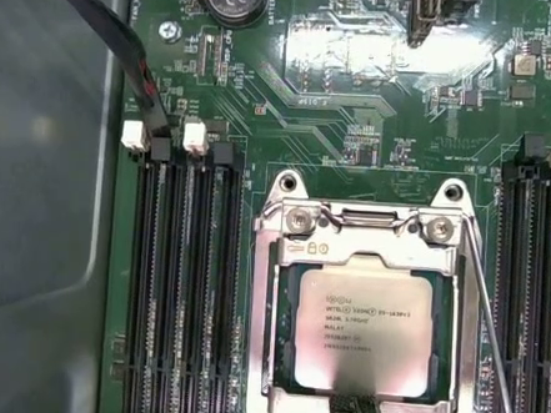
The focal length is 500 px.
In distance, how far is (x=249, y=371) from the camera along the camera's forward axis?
0.562 ft

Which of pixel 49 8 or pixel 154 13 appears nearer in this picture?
pixel 49 8

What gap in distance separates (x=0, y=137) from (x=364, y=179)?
108 millimetres

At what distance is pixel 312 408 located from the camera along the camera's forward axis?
6.41 inches

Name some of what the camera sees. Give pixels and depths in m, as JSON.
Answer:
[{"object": "board", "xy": [364, 131], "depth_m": 0.168}]

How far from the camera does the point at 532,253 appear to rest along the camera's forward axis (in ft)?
0.519

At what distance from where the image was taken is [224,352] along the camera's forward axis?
0.172 metres

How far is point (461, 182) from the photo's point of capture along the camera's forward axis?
0.535 ft

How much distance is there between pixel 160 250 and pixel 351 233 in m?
0.066

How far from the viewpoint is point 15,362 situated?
0.138 metres

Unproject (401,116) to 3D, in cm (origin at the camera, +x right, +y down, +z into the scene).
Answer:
(4.3, -3.1, 16.7)

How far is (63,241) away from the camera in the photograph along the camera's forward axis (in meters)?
0.155

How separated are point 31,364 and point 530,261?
6.12 inches

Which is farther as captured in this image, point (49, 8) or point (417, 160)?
point (417, 160)

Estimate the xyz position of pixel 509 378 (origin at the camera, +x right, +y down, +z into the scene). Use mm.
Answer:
(75, 56, 160)

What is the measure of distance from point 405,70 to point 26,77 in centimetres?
11.6

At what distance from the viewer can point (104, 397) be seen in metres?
0.178
